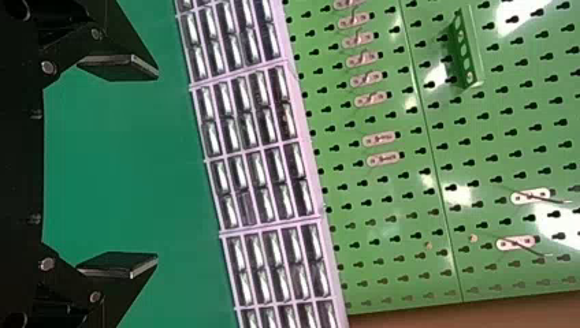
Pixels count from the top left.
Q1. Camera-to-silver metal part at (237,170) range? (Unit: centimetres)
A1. Looks like 63.7 centimetres.

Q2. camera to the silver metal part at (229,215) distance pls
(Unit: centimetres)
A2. Depth: 64.5 centimetres.

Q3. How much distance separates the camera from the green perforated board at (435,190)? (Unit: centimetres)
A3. Depth: 70.1 centimetres.

